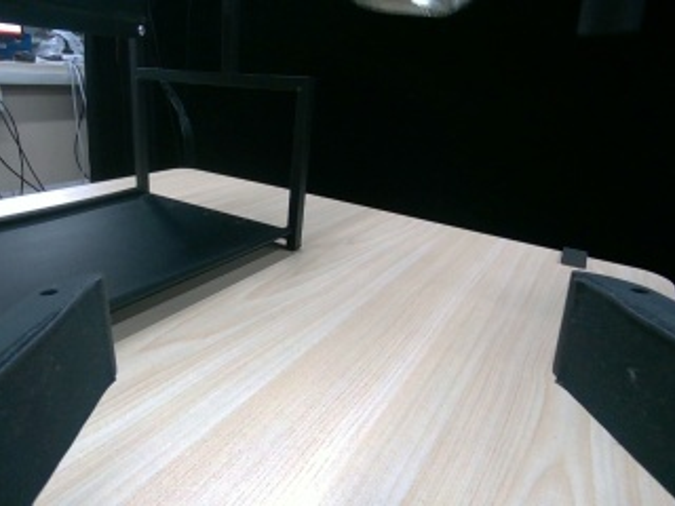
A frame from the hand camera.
> Is the spot at pixel <178, 41> more remote from the camera than the spot at pixel <355, 260>? Write 1 for yes and 0 for no.
1
> Is the spot at pixel <309, 287> more remote from the camera than the spot at pixel <321, 112>? Write 1 for yes and 0 for no.
0
> Is the spot at pixel <344, 45> more remote from the camera than the spot at pixel <281, 353>? Write 1 for yes and 0 for no.
1
> depth from camera for the spot at pixel <469, 20>
[centimetres] No need to be exact.
Approximately 85 cm.
